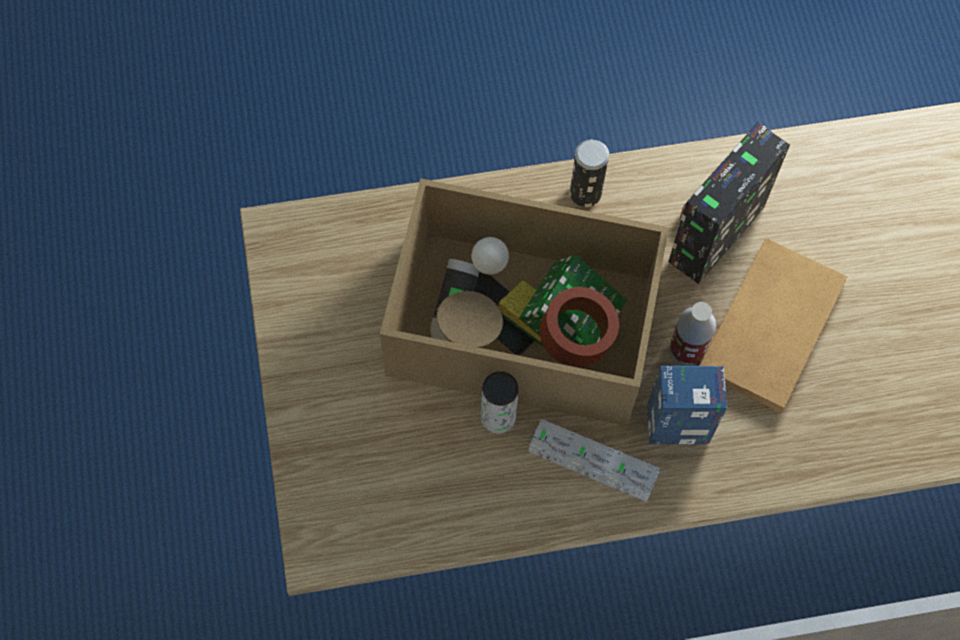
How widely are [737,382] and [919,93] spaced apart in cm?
140.4

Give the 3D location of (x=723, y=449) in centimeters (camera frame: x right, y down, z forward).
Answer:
(37.0, 19.7, 222.0)

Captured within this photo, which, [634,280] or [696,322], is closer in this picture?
[696,322]

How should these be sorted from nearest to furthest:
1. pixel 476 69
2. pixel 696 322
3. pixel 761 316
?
1. pixel 696 322
2. pixel 761 316
3. pixel 476 69

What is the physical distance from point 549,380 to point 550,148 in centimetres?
124.2

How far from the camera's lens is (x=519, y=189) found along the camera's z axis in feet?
7.842

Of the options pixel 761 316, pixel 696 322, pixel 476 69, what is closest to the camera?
pixel 696 322

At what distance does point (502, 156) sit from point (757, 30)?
2.252ft

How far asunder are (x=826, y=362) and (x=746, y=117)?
45.79 inches

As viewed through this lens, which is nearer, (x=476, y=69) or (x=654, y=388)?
(x=654, y=388)

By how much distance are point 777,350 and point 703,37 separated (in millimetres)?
1337

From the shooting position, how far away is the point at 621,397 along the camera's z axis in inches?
83.80

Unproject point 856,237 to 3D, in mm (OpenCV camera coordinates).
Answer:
(609, -133, 2364)

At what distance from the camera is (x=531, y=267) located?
2332mm

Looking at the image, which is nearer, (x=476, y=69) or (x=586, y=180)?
(x=586, y=180)

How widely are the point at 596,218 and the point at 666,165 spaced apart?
28.6 cm

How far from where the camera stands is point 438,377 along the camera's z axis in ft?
7.269

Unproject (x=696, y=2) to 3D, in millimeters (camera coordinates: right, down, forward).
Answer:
(509, -746, 3434)

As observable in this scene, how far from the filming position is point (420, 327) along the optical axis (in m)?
2.289

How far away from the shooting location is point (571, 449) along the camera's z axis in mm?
2177

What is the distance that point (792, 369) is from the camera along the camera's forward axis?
224.9 centimetres

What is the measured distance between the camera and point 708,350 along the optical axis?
7.412ft

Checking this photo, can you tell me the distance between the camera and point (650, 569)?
2904mm
